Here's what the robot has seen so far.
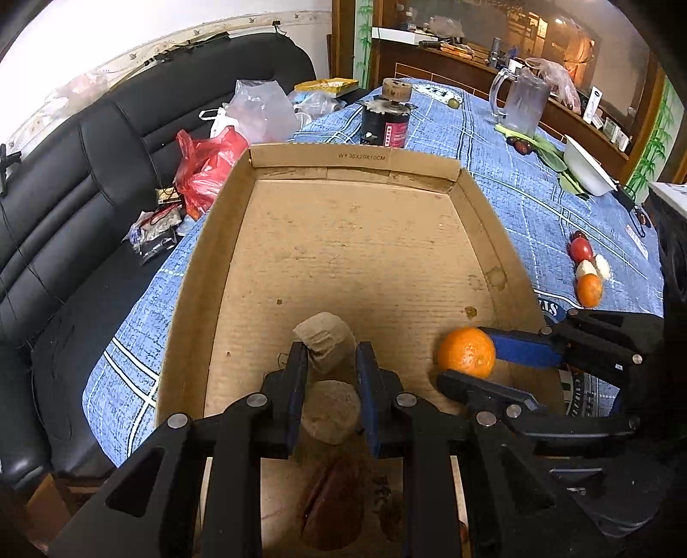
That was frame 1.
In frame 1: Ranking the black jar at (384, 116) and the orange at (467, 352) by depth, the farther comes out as the black jar.
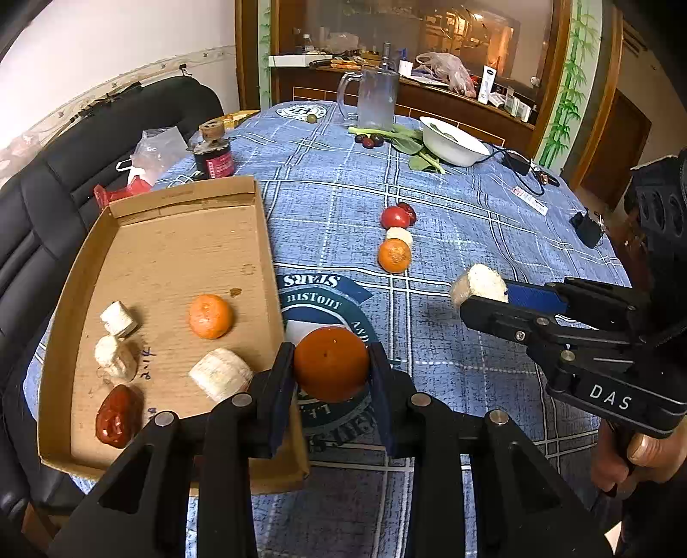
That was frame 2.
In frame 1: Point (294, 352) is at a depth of 11.0 centimetres.
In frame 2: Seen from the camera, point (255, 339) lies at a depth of 19.6 centimetres.
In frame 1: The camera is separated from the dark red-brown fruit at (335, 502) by 9.7 centimetres.
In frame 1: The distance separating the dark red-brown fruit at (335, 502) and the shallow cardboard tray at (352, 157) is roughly 25.0 centimetres.
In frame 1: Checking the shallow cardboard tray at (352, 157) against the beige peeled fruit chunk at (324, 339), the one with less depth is the beige peeled fruit chunk.
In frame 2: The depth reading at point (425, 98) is 78.5 centimetres.
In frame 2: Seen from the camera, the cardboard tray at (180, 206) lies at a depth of 28.0 centimetres.
